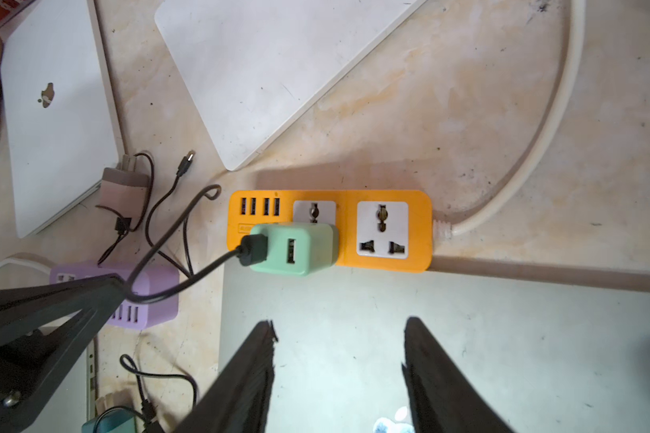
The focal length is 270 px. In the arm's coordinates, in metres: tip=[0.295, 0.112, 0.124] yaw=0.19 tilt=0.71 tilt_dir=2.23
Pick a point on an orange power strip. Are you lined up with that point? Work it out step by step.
Orange power strip: pixel (388, 228)
Going straight down, the gripper lands at: (387, 292)
Error right in the picture ≈ 0.005 m
Error up in the picture ≈ 0.041 m
Picture right, in the arm's axes = (cos(yaw), sin(yaw)) = (cos(0.19), sin(0.19)) = (0.982, 0.189)
Picture up, in the arm's axes = (-sin(yaw), cos(yaw)) = (-0.189, 0.982)
Move = error right × picture right + error up × picture up = 0.005 × (0.982, 0.189) + 0.041 × (-0.189, 0.982) = (-0.003, 0.041) m
New position = tip + move = (0.295, 0.112) + (-0.003, 0.041) = (0.292, 0.153) m
Length of the move = √((-0.003)² + 0.041²) = 0.041 m
Lined up (within 0.02 m)? 0.041 ≥ 0.02, so no
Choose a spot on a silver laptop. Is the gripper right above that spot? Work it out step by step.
Silver laptop: pixel (489, 348)
Going straight down, the gripper lands at: (387, 292)
Error right in the picture ≈ 0.060 m
Error up in the picture ≈ -0.026 m
Picture right, in the arm's axes = (cos(yaw), sin(yaw)) = (cos(0.19), sin(0.19)) = (0.982, 0.189)
Picture up, in the arm's axes = (-sin(yaw), cos(yaw)) = (-0.189, 0.982)
Move = error right × picture right + error up × picture up = 0.060 × (0.982, 0.189) + (-0.026) × (-0.189, 0.982) = (0.064, -0.014) m
New position = tip + move = (0.295, 0.112) + (0.064, -0.014) = (0.359, 0.098) m
Length of the move = √(0.064² + (-0.014)²) = 0.066 m
Lined up (within 0.02 m)? 0.066 ≥ 0.02, so no
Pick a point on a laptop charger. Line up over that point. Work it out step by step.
Laptop charger: pixel (293, 247)
Going straight down, the gripper lands at: (387, 292)
Error right in the picture ≈ -0.041 m
Error up in the picture ≈ 0.029 m
Picture right, in the arm's axes = (cos(yaw), sin(yaw)) = (cos(0.19), sin(0.19)) = (0.982, 0.189)
Picture up, in the arm's axes = (-sin(yaw), cos(yaw)) = (-0.189, 0.982)
Move = error right × picture right + error up × picture up = -0.041 × (0.982, 0.189) + 0.029 × (-0.189, 0.982) = (-0.046, 0.021) m
New position = tip + move = (0.295, 0.112) + (-0.046, 0.021) = (0.249, 0.133) m
Length of the move = √((-0.046)² + 0.021²) = 0.051 m
Already lined up (within 0.02 m)? 0.051 ≥ 0.02, so no
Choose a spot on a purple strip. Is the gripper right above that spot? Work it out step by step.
Purple strip: pixel (162, 311)
Going straight down, the gripper lands at: (387, 292)
Error right in the picture ≈ -0.215 m
Error up in the picture ≈ -0.032 m
Picture right, in the arm's axes = (cos(yaw), sin(yaw)) = (cos(0.19), sin(0.19)) = (0.982, 0.189)
Picture up, in the arm's axes = (-sin(yaw), cos(yaw)) = (-0.189, 0.982)
Move = error right × picture right + error up × picture up = -0.215 × (0.982, 0.189) + (-0.032) × (-0.189, 0.982) = (-0.205, -0.072) m
New position = tip + move = (0.295, 0.112) + (-0.205, -0.072) = (0.090, 0.040) m
Length of the move = √((-0.205)² + (-0.072)²) = 0.217 m
Lined up (within 0.02 m)? 0.217 ≥ 0.02, so no
